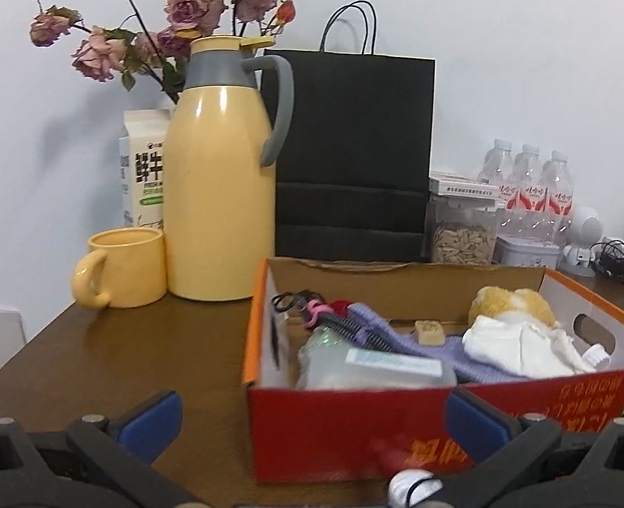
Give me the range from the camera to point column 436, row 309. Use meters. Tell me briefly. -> The camera is separated from point column 436, row 309 by 0.430 meters.
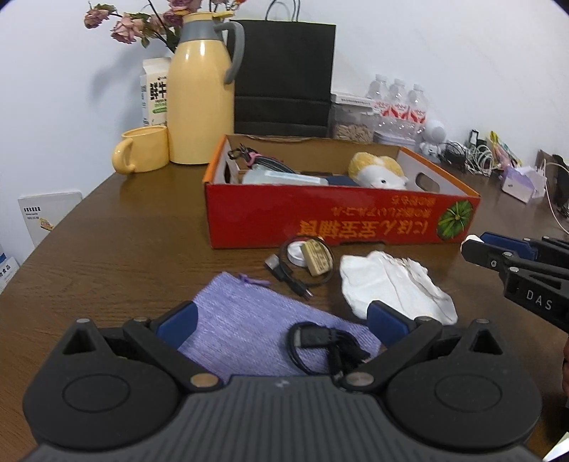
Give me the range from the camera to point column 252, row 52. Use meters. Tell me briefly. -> The camera is separated from point column 252, row 52 by 0.502 meters.
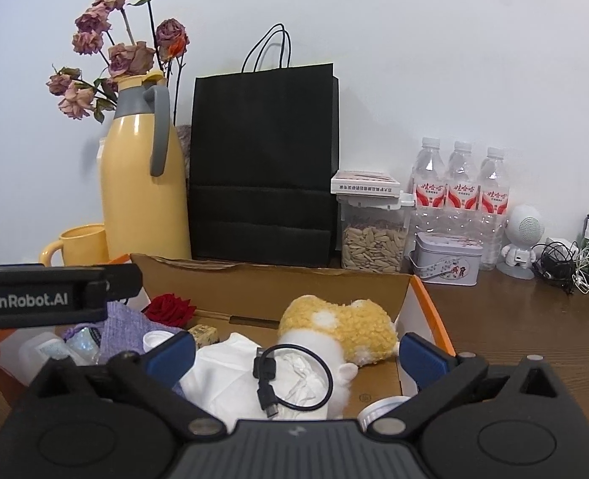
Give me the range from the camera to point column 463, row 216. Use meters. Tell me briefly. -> The camera is separated from point column 463, row 216 by 0.488 meters.
